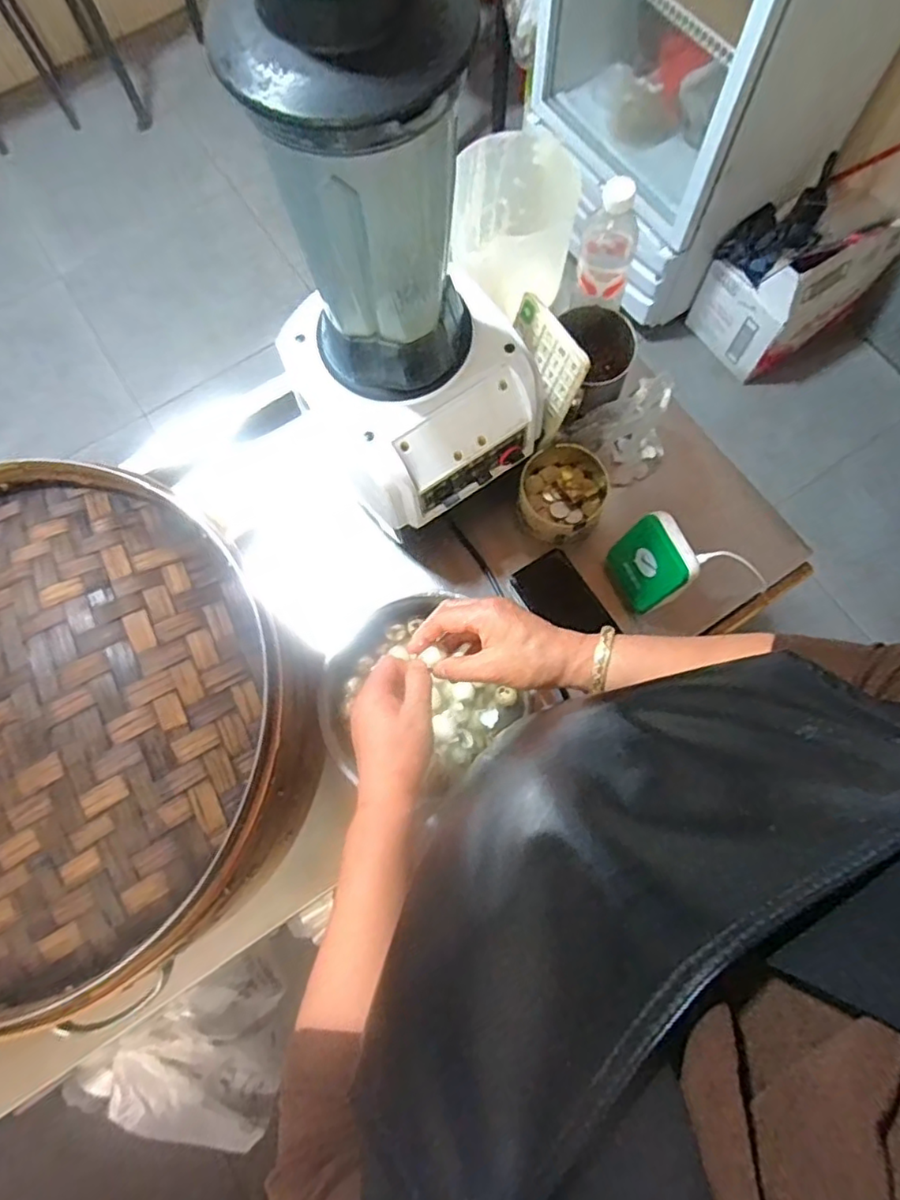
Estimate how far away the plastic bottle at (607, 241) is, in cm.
73.5
